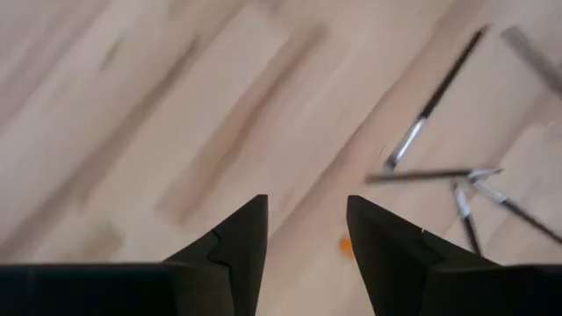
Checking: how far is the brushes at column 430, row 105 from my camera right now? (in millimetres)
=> 259
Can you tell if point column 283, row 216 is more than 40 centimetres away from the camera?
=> No.
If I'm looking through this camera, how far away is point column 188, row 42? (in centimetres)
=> 21.2
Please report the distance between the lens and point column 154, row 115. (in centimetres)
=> 21.3
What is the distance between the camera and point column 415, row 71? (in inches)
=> 10.0
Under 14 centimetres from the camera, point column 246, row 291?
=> Yes.
